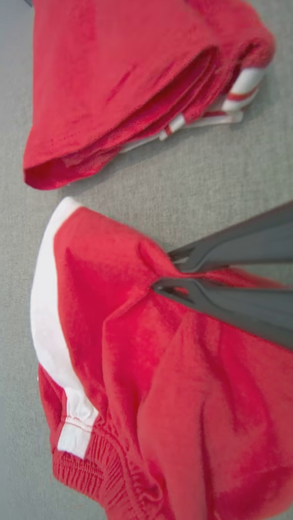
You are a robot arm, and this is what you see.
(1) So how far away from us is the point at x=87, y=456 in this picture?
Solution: about 0.149 m
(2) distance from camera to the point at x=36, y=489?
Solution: about 0.209 m
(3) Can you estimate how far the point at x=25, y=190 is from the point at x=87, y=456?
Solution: about 0.224 m
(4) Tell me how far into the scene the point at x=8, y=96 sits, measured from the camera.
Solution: about 0.247 m
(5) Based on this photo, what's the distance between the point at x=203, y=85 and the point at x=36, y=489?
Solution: about 0.352 m
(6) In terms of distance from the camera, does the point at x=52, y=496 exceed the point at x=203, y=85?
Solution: yes
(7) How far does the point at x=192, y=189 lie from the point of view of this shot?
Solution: about 0.138 m
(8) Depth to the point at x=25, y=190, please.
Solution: about 0.221 m
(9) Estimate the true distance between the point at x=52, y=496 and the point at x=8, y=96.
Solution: about 0.398 m
